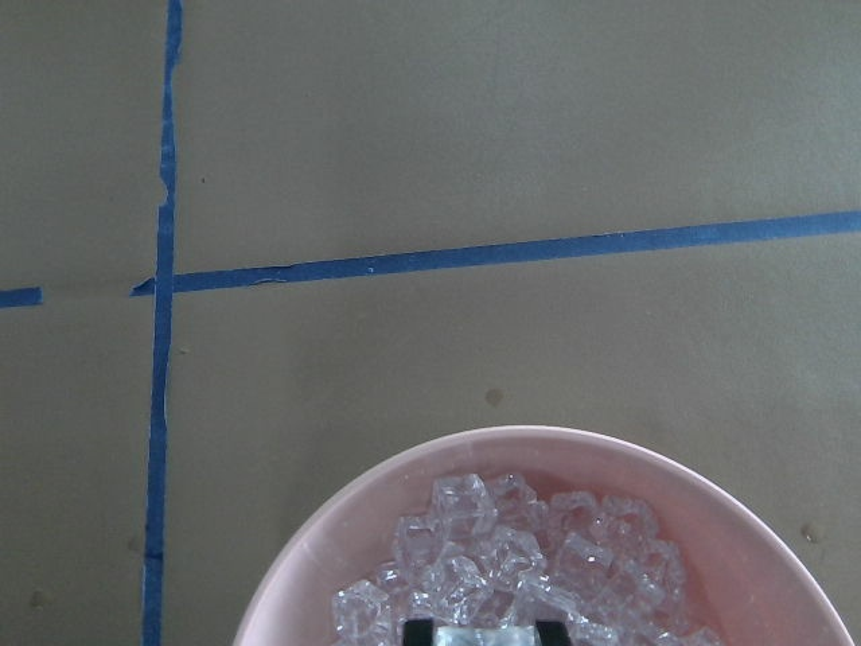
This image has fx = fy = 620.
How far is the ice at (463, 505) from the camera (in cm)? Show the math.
Physical span ≈ 2.3 cm
Edges: (437, 514), (490, 496)
Span in the image = sqrt((490 - 437)^2 + (514 - 496)^2) = 56 px
Distance from the camera = focal length * physical span / span in the image = 620 * 2.3 / 56 = 25.5 cm
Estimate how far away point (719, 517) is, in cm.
20.3
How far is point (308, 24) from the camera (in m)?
0.359
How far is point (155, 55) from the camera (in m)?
0.367
